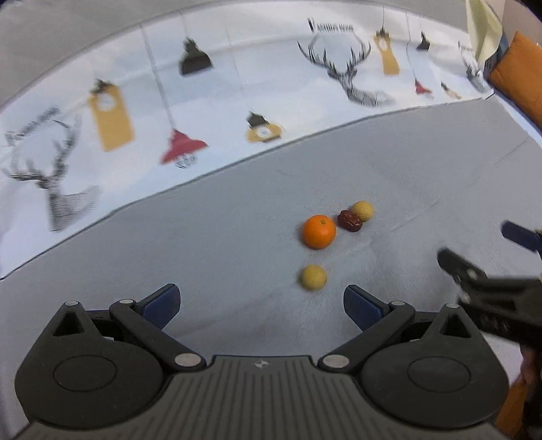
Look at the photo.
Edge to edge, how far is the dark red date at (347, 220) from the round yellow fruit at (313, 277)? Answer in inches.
2.6 inches

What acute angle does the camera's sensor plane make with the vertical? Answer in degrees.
56 deg

